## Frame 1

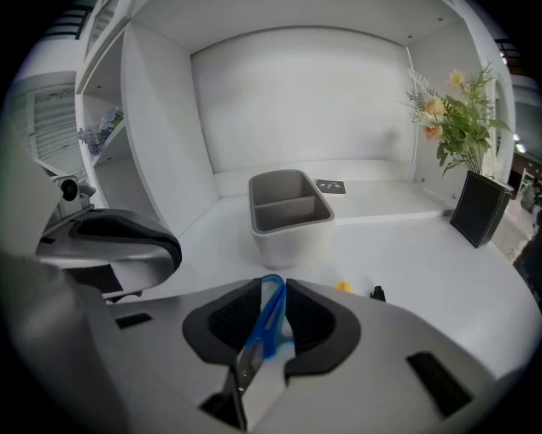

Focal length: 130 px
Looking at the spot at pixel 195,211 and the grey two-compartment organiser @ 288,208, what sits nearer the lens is the grey two-compartment organiser @ 288,208.
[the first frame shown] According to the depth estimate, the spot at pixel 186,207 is 276mm from the camera.
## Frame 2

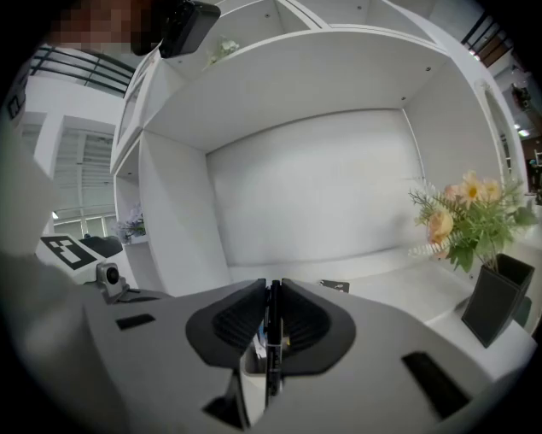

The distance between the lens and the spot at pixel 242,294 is 82mm.
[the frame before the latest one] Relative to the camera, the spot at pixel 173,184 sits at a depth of 239mm.
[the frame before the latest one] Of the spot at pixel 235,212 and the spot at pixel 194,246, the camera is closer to the spot at pixel 194,246.
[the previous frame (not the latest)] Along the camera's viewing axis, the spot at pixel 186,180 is 278mm out.
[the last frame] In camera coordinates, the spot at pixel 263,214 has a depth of 407mm.
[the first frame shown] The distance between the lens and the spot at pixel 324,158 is 351mm.
